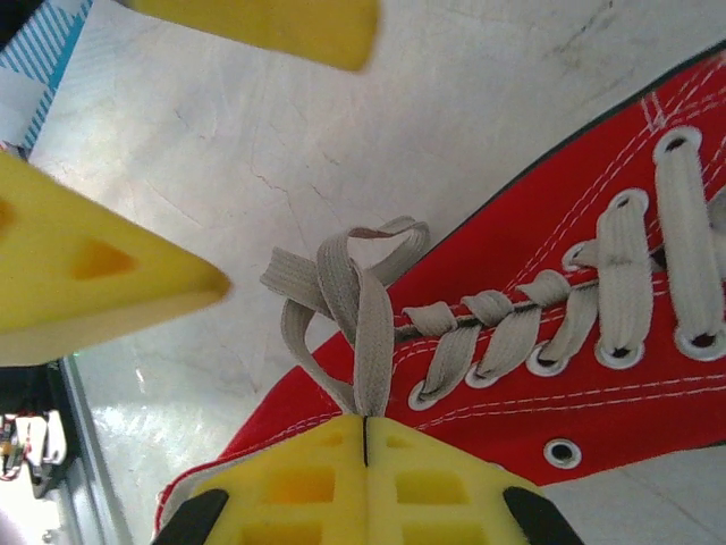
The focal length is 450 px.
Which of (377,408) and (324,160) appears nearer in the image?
(377,408)

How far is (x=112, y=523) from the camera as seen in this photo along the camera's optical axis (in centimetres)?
29.5

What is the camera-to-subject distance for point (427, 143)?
18.5 cm

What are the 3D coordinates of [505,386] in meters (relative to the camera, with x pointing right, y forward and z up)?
(0.036, 0.109, -0.027)

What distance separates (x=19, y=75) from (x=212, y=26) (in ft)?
1.870

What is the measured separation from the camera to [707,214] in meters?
0.093

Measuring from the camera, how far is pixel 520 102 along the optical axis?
6.44 inches

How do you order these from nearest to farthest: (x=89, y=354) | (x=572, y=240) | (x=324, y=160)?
(x=572, y=240) < (x=324, y=160) < (x=89, y=354)

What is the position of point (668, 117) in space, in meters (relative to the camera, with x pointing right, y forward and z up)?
(0.075, 0.106, 0.038)

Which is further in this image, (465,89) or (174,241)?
(174,241)

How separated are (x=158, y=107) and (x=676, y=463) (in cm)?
35.8

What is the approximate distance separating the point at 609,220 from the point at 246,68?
0.235 metres

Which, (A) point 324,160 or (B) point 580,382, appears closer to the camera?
(B) point 580,382

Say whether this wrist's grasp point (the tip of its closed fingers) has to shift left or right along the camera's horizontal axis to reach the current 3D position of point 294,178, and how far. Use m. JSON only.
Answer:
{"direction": "left", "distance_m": 0.034}

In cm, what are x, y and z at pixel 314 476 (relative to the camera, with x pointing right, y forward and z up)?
(-0.7, 7.1, -3.2)

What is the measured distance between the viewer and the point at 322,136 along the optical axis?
222mm

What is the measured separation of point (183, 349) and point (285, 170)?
12.7 centimetres

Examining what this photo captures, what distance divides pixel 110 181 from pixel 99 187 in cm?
2.0

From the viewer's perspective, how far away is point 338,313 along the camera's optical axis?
108 mm

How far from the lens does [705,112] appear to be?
9.9cm

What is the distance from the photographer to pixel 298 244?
0.223 metres

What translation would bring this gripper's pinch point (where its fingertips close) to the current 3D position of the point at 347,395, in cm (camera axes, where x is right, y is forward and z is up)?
(-0.4, 0.9, 0.7)

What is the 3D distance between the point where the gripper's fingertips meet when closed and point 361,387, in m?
0.011

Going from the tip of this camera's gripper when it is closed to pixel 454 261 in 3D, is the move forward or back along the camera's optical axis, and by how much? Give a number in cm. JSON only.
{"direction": "forward", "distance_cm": 4.4}

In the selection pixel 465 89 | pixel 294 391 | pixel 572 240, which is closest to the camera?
pixel 572 240

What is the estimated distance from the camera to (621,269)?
0.095 m
